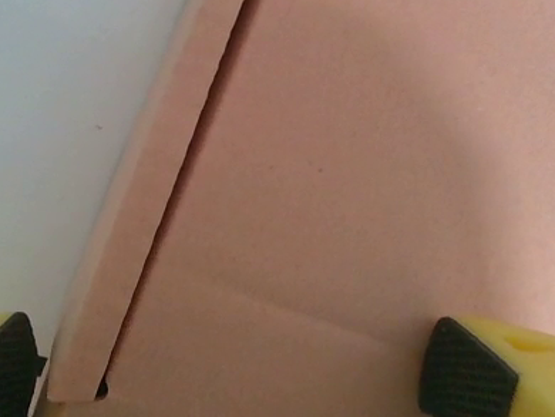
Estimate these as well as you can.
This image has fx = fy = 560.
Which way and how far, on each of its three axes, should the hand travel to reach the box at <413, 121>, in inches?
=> 1.1 in right; 1.4 in up; 0.3 in forward
